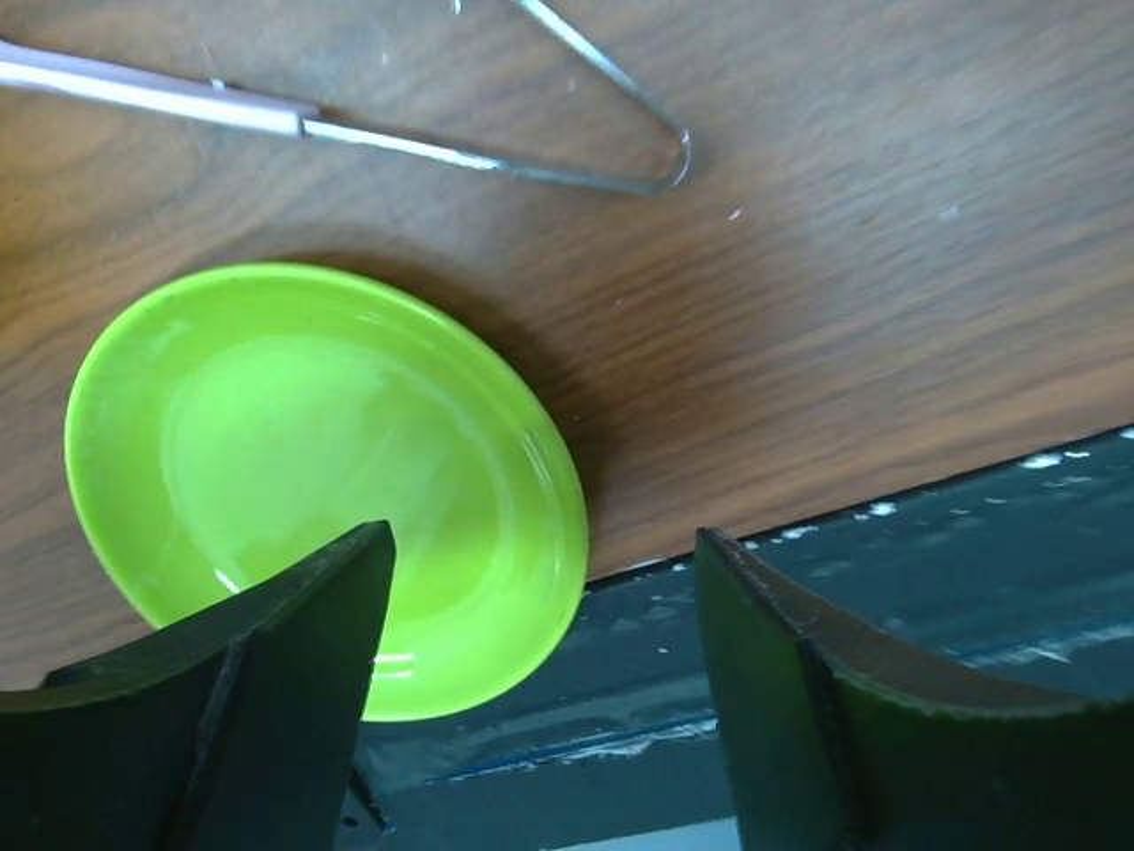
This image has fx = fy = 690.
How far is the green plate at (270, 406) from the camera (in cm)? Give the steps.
True span ≈ 14.6 cm
Opposite edges: (79, 370), (580, 593)
Span in the image = √((580 - 79)² + (593 - 370)²) = 548 px
Distance from the camera = focal length × true span / span in the image = 690 × 14.6 / 548 = 18.4 cm
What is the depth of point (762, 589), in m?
0.106
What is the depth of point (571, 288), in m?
0.176
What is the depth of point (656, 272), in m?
0.171
